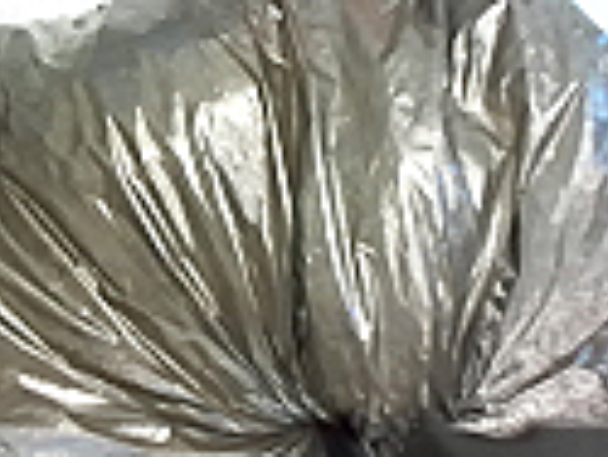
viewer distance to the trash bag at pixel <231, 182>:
12 cm.
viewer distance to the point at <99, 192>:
13 cm.
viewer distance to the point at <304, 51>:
13 cm.
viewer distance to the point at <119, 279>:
12 cm.
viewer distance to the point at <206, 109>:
13 cm.
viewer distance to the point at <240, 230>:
12 cm.
